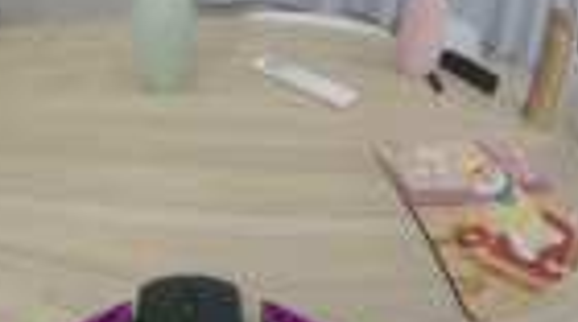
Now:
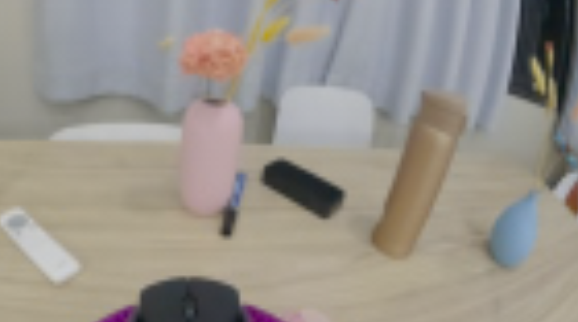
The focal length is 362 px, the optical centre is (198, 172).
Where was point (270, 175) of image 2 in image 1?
[447, 60]
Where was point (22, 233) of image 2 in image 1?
[285, 71]
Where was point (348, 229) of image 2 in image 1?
[505, 105]
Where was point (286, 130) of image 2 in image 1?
hidden
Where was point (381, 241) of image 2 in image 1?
[529, 114]
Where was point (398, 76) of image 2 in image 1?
[497, 13]
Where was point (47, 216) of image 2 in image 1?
[293, 65]
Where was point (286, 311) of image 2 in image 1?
[497, 142]
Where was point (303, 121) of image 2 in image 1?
hidden
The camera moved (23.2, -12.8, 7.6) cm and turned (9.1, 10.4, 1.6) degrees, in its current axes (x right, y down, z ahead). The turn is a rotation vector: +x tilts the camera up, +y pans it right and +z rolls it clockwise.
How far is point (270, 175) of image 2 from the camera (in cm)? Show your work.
Same point in image 1: (447, 60)
Lens distortion: too large to triangulate
Depth by eye ≈ 53.1 cm
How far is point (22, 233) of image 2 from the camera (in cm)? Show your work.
Same point in image 1: (285, 71)
Lens distortion: too large to triangulate
Depth by eye ≈ 38.7 cm
